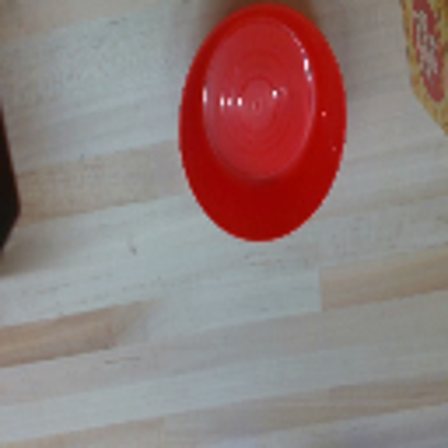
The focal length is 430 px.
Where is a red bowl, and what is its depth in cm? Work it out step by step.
Location: (264, 110)
Edge pixels: (180, 122), (344, 122)
Size in the image = 344 - 180 = 164 px
Real size ≈ 11.9 cm
Distance from the camera = focal length × real size / size in the image = 430 × 11.9 / 164 = 31.2 cm
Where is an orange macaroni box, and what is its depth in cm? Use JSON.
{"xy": [418, 29], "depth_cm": 28.2}
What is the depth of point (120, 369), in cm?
41.9
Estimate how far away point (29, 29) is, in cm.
31.3
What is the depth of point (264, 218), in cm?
32.8
